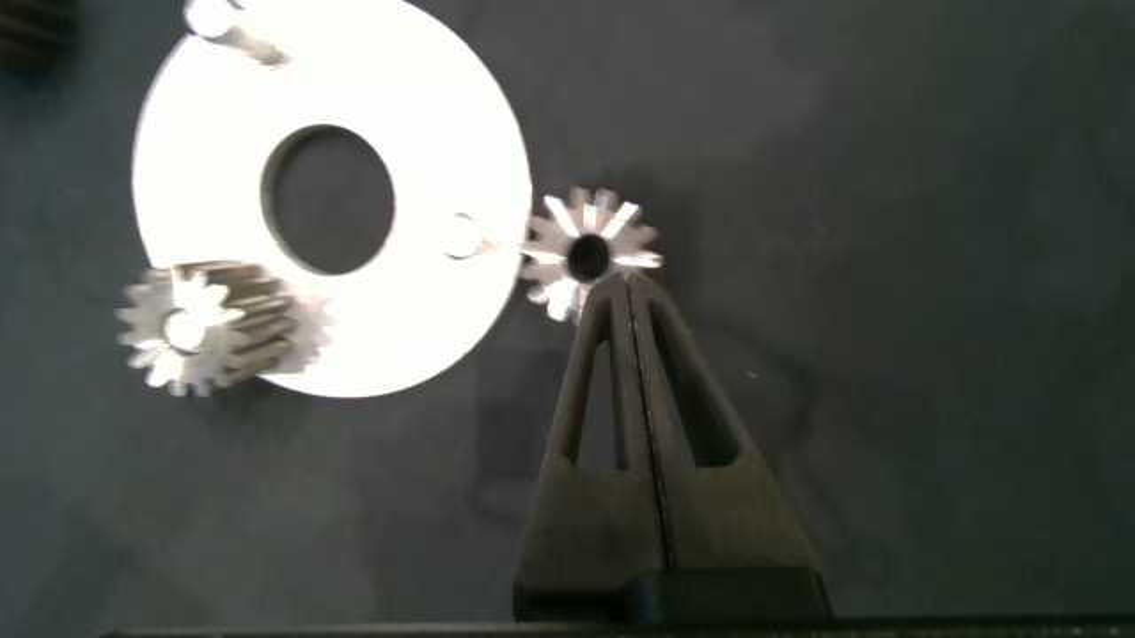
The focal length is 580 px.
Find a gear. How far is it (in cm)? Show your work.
Pixel: (589, 241)
Edges: (532, 279), (638, 207)
Apparent span = √((638 - 532)² + (279 - 207)²) = 128 px
Actual span ≈ 3.8 cm
Depth = focal length × actual span / apparent span = 580 × 3.8 / 128 = 17.2 cm
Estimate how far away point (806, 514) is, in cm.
20.6
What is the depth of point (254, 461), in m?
0.223
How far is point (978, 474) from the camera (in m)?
0.198
